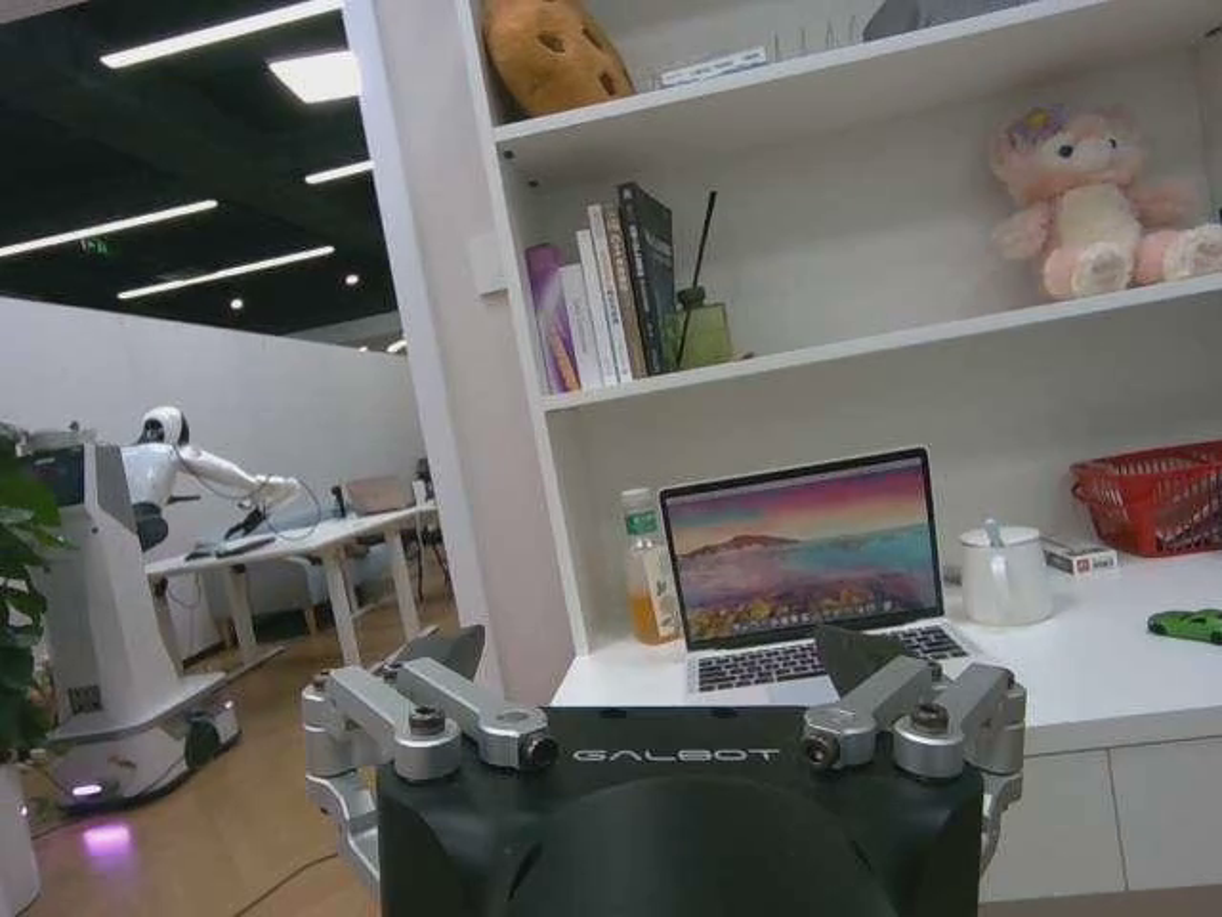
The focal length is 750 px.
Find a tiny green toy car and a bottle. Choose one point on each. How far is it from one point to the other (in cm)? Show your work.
Tiny green toy car: pixel (1190, 625), depth ≈ 70.3 cm
Bottle: pixel (652, 583), depth ≈ 97.8 cm
Offset across the image ≈ 49.4 cm
Depth offset = 97.8 - 70.3 = 27.5 cm
Straight-line distance = sqrt(offset across the image^2 + depth offset^2) = sqrt(49.4^2 + 27.5^2) = 56.5 cm
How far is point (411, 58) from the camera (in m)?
1.198
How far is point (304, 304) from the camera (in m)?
6.808
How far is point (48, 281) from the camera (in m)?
6.117
